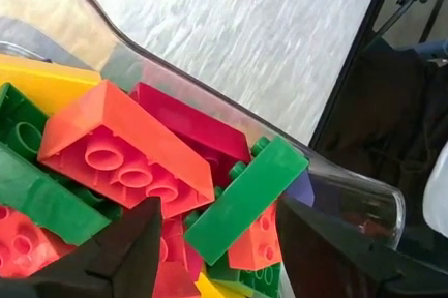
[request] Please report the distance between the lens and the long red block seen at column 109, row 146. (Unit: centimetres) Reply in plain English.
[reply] 11.2 centimetres.
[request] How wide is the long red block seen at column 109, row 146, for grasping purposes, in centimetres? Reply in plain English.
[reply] I'd estimate 3.6 centimetres.
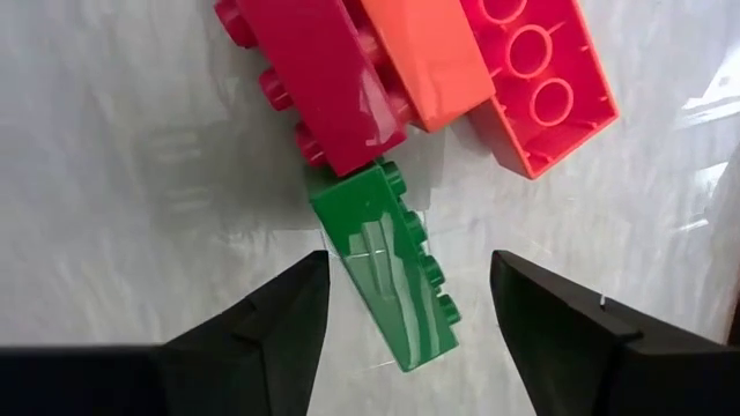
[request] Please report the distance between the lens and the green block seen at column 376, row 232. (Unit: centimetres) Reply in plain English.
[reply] 9.8 centimetres.
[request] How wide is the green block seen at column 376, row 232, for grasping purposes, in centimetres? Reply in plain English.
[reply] I'd estimate 2.3 centimetres.
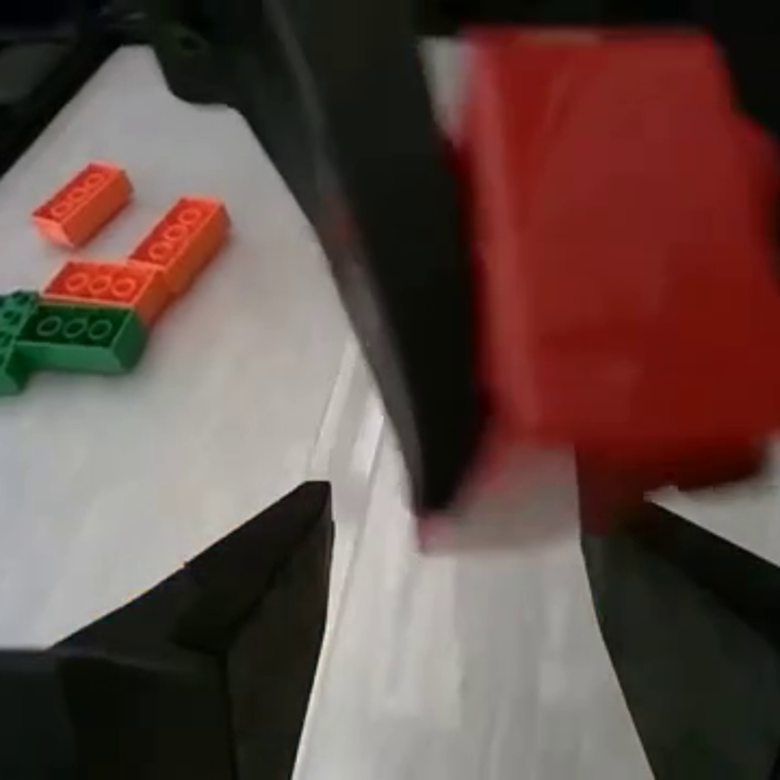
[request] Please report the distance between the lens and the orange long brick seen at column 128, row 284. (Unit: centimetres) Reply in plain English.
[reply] 40.2 centimetres.
